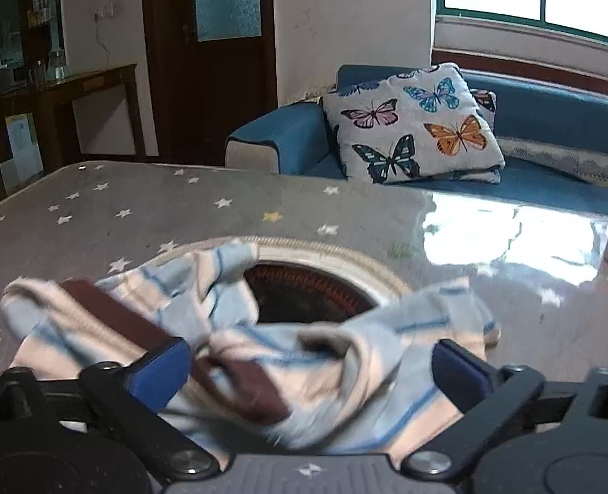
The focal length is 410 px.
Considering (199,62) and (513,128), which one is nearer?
(513,128)

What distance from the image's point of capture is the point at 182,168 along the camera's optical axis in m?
0.661

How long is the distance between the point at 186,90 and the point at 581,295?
260.3 centimetres

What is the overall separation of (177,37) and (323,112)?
1346 millimetres

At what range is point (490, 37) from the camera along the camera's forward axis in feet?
6.501

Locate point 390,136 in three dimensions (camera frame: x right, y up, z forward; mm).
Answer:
(312, 399, 1425)

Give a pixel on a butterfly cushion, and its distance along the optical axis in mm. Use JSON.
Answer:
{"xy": [414, 133], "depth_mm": 1410}

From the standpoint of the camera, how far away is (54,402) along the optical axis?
7.7 cm

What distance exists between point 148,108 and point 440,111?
71.98 inches

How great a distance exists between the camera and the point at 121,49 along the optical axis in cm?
222.9

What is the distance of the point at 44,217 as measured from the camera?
524 mm

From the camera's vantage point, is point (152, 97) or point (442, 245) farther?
point (152, 97)

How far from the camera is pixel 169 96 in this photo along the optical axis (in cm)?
238.8

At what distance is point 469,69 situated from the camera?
1859 millimetres

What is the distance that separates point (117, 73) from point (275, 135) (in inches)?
59.01

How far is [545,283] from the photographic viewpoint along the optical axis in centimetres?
34.6

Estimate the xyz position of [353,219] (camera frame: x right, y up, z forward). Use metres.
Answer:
(0.058, 0.032, 0.476)

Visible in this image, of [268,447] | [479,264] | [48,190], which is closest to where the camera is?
[268,447]
